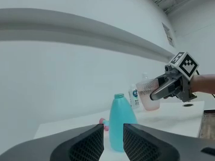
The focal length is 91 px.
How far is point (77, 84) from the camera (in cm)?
64.6
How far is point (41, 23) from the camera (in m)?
0.53
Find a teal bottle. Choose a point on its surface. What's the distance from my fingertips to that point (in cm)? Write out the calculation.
Where the fingertips would meet: at (119, 122), depth: about 11.0 cm
Teal bottle: at (119, 112), depth: about 20.7 cm
Forward = object depth - fingertip depth = 20.7 - 11.0 = 9.7 cm
Right of the fingertips: about 0.6 cm
Down from the fingertips: about 2.2 cm
Total distance = sqrt(forward^2 + right^2 + down^2) = sqrt(9.7^2 + 0.6^2 + 2.2^2) = 10.0 cm
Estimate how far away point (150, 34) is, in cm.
113.0
